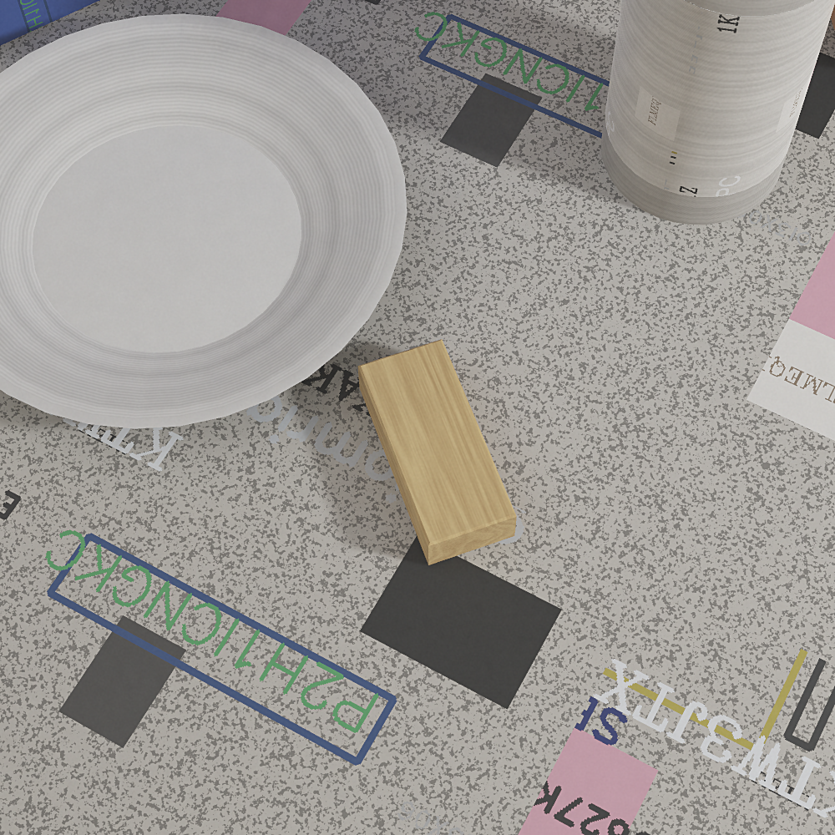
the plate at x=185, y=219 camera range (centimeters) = 50.7
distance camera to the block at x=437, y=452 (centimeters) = 45.9
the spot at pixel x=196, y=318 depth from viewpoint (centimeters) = 49.1
